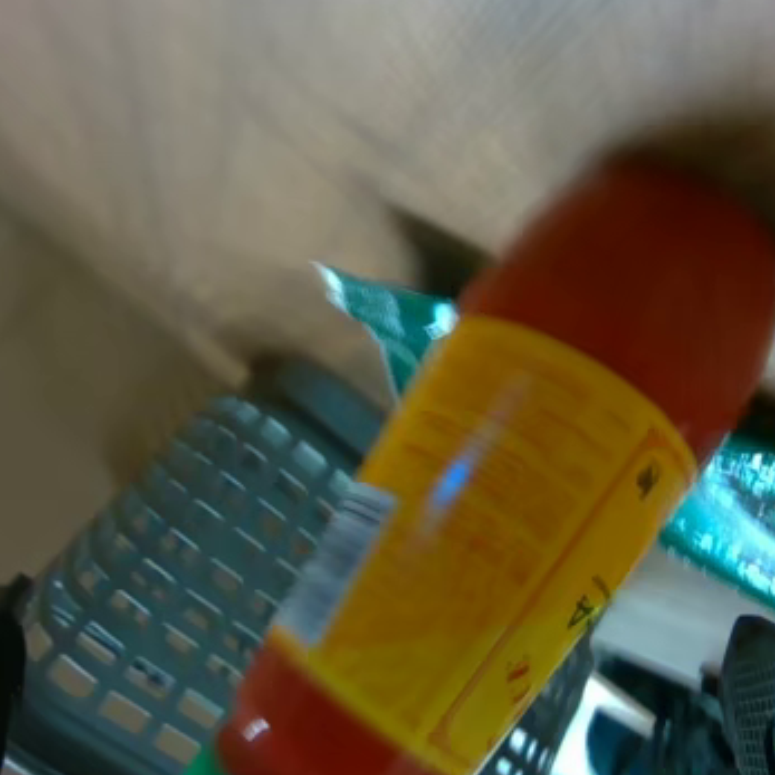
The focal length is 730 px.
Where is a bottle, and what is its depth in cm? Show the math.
Location: (586, 385)
Edges: (379, 441), (617, 583)
Apparent span = √((617 − 379)² + (583 − 441)²) = 277 px
Real span ≈ 5.1 cm
Depth = focal length × real span / apparent span = 730 × 5.1 / 277 = 13.4 cm
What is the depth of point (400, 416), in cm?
14.5
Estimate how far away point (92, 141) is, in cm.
37.2
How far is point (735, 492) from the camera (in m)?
0.220
